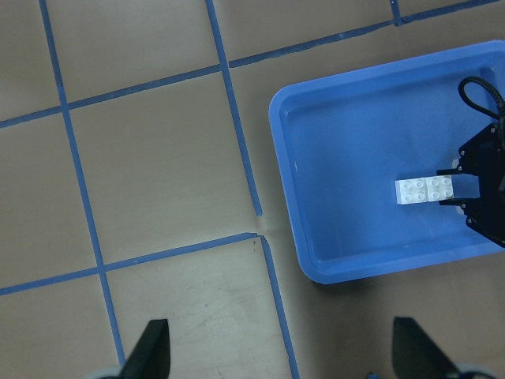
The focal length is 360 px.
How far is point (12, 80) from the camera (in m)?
0.54
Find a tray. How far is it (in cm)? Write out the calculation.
Position in the image: (284, 158)
Edge pixels: (383, 64), (424, 266)
Size in pixels = sqrt((424 - 383)**2 + (266 - 64)**2) = 206 px
Physical size ~ 26.9 cm
Distance from the camera = focal length * physical size / size in pixels = 360 * 26.9 / 206 = 47.0 cm
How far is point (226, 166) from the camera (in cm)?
51.8
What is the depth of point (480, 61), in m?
0.48
